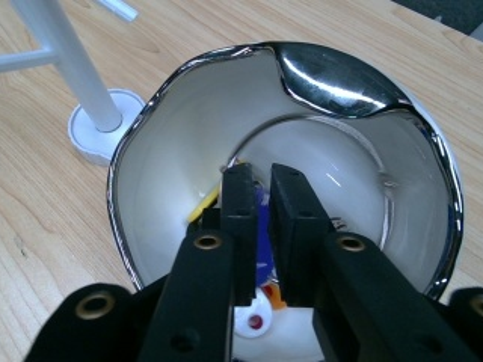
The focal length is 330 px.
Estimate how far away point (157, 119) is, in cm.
14.4
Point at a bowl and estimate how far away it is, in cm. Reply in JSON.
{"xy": [263, 103], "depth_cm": 15.4}
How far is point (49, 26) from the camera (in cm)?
15.8
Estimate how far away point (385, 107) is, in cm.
10.2
